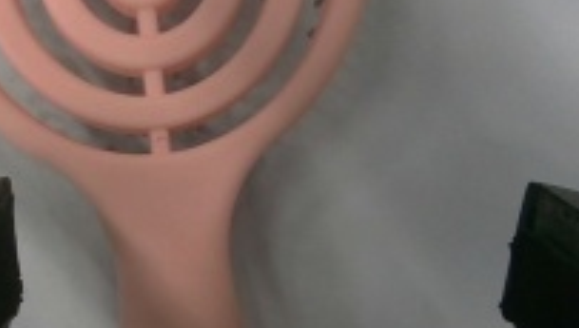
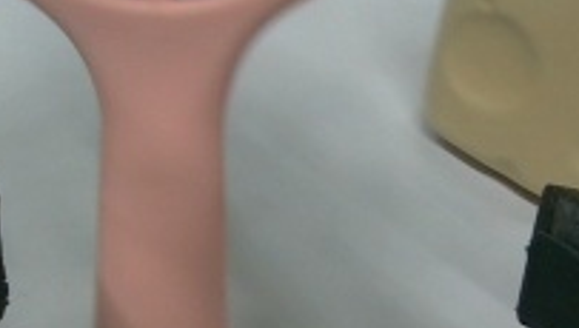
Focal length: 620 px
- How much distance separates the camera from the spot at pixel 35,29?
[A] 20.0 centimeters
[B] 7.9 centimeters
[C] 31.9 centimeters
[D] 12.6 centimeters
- C
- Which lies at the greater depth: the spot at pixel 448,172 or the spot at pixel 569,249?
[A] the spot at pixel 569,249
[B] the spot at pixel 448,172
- B
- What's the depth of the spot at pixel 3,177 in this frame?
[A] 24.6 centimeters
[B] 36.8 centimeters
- A
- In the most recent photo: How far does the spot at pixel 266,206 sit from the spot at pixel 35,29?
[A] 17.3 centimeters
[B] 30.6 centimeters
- A
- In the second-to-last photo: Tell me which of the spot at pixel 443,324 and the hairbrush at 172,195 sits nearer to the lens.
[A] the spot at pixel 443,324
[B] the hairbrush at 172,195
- B
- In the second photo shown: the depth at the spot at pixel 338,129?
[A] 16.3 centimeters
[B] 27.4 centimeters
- B
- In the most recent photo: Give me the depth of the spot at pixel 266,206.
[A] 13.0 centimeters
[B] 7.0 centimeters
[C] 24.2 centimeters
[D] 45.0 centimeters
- C
